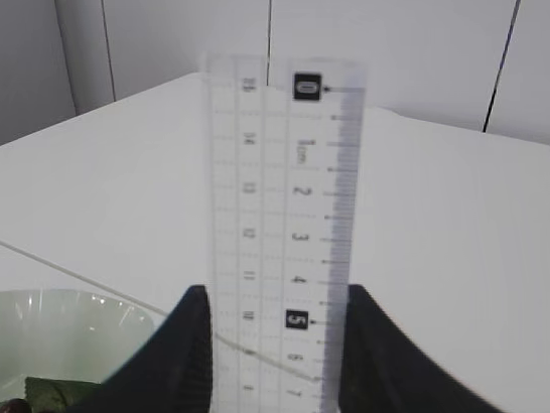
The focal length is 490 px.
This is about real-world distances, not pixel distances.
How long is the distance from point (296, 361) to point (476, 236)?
1.493 ft

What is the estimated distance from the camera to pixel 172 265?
0.47m

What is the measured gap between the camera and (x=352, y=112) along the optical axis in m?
0.09

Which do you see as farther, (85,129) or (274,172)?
(85,129)

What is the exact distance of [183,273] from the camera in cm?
45.9

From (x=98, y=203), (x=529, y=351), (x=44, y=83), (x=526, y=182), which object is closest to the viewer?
(x=529, y=351)

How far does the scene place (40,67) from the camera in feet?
3.86

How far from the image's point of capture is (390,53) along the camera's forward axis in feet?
2.67

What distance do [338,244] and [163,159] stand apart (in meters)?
0.59

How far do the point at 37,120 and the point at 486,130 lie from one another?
100.1cm

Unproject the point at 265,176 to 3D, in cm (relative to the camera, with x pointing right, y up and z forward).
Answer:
(-0.2, 0.6, 9.9)

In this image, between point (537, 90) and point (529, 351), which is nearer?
point (529, 351)

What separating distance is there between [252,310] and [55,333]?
29.1 centimetres

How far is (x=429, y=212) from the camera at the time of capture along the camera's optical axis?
1.838 feet

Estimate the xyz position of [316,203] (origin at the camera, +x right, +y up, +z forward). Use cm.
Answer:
(0.8, 0.1, 10.0)

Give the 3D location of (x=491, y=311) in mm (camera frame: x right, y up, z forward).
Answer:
(182, -89, 421)

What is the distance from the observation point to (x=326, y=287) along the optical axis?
0.11m

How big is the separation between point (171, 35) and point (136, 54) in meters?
0.12

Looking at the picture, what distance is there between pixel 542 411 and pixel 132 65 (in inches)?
41.52

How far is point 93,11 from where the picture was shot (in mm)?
1125

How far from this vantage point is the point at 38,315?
35.3 centimetres

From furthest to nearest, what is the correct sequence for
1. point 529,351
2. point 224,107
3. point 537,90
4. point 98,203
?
point 537,90 → point 98,203 → point 529,351 → point 224,107

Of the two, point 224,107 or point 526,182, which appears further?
point 526,182
